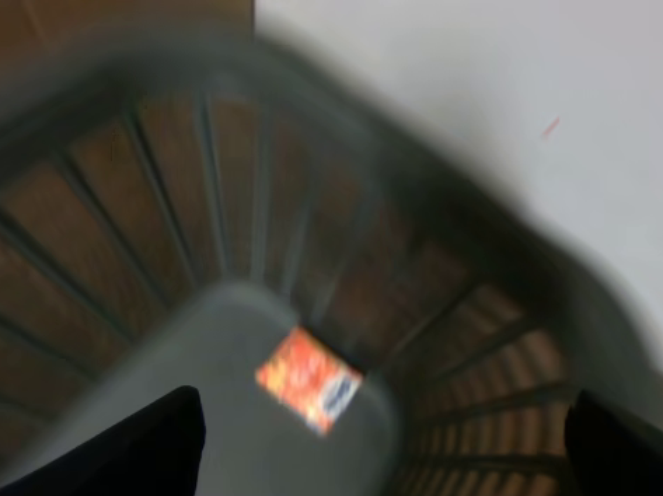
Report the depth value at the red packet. 407 mm
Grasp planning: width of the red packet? 80 mm
